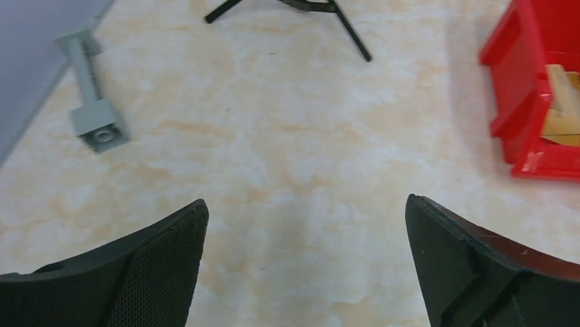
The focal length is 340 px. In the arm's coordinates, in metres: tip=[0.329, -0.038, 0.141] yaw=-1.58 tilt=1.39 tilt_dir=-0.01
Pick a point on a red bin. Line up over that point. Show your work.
Red bin: pixel (566, 25)
Spot straight below the gripper: (308, 268)
Gap right in the image: about 0.249 m
Gap up in the image: about 0.219 m
Image right, in the arm's axes = (cos(yaw), sin(yaw)) = (cos(-1.58), sin(-1.58)) = (-0.009, -1.000)
Image up, in the arm's axes = (-sin(yaw), cos(yaw)) = (1.000, -0.009)
Move = gap right * image right + gap up * image up = 0.249 * (-0.009, -1.000) + 0.219 * (1.000, -0.009) = (0.217, -0.251) m
Target = tip + move = (0.329, -0.038) + (0.217, -0.251) = (0.546, -0.289) m
Length of the move = sqrt(0.217^2 + (-0.251)^2) = 0.332 m
Already lined up (within 0.02 m)? 0.332 >= 0.02, so no
